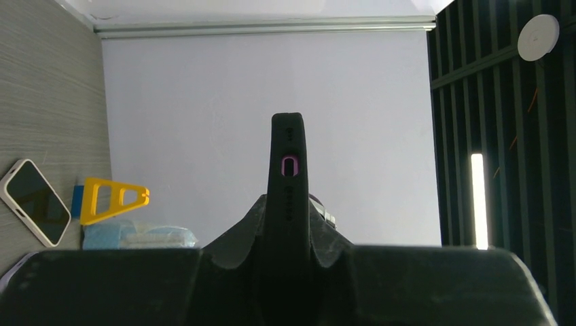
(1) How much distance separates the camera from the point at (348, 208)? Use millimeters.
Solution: 872 millimeters.
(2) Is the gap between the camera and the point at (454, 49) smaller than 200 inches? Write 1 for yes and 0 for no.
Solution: 1
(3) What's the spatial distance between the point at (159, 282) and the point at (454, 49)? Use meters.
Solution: Straight line: 2.934 meters.
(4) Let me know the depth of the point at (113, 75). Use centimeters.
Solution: It's 78.6 centimeters away.
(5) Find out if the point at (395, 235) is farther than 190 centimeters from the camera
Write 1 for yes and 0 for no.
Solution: 0
